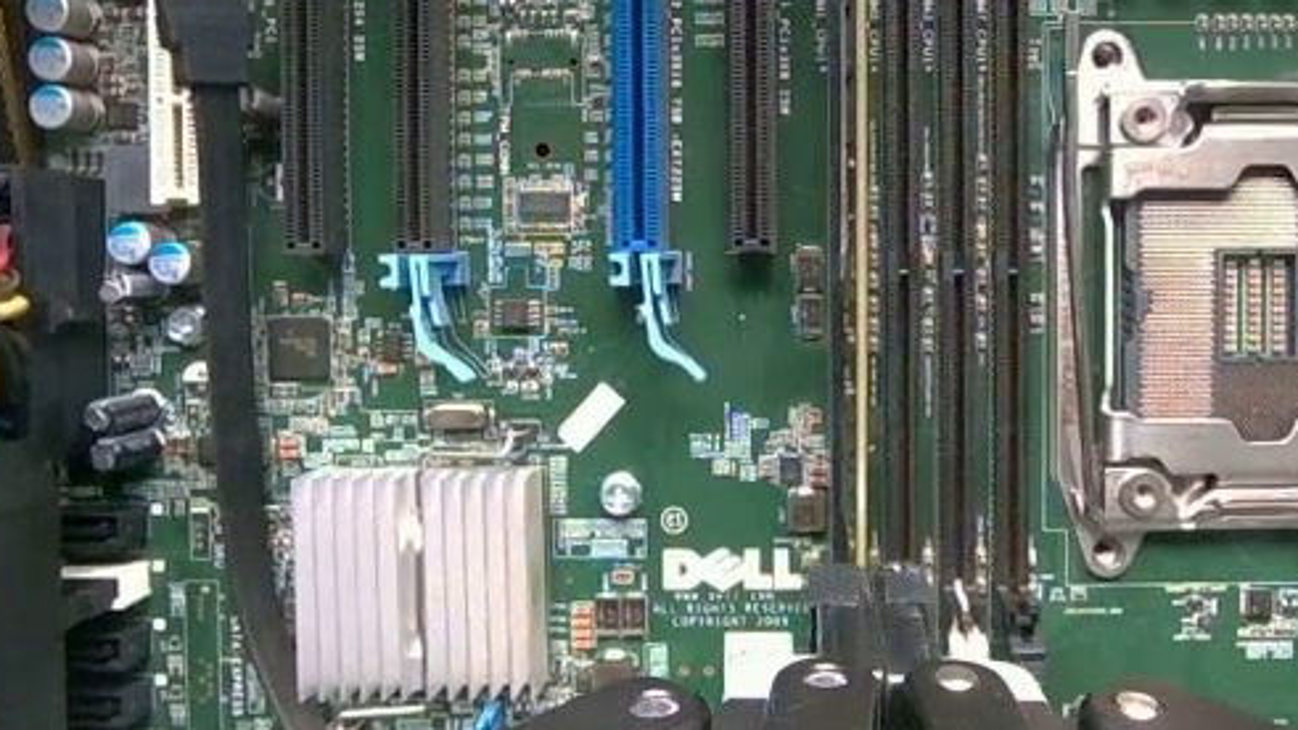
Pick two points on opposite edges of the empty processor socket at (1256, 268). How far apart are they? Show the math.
True size: about 8.4 cm
Endpoints: (1255, 84), (1259, 528)
Size in the image = sqrt((1259 - 1255)^2 + (528 - 84)^2) = 444 px
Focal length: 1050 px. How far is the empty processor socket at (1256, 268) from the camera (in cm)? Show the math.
Distance from the camera = focal length * true size / size in the image = 1050 * 8.4 / 444 = 19.9 cm
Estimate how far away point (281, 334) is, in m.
0.198
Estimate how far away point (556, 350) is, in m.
0.198
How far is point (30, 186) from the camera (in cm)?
17.9
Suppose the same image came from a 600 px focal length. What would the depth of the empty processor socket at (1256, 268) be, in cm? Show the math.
Distance from the camera = focal length * true size / size in the image = 600 * 8.4 / 444 = 11.4 cm
